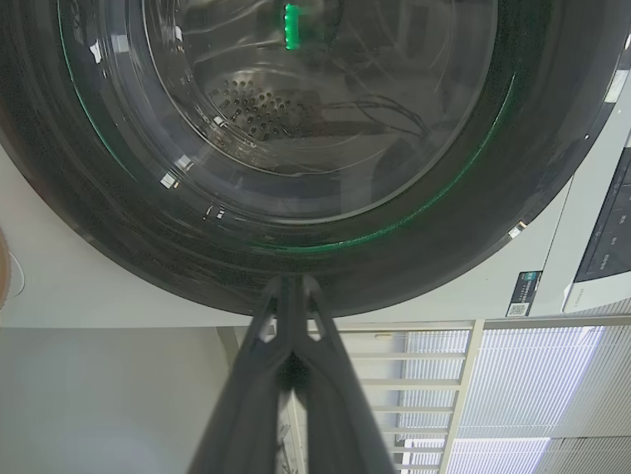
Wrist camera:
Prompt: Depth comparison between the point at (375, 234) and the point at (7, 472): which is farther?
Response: It would be the point at (7, 472).

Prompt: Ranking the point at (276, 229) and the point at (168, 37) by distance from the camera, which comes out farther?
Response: That would be the point at (276, 229).

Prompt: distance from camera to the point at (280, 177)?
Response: The point at (280, 177) sits about 40.6 centimeters away.

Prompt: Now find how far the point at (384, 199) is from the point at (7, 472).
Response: 74.1 centimeters or so.

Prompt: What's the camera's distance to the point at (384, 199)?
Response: 39.9 centimeters from the camera.

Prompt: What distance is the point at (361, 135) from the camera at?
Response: About 38.4 centimeters from the camera.

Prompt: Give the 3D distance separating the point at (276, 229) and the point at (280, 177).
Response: ~5.3 centimeters

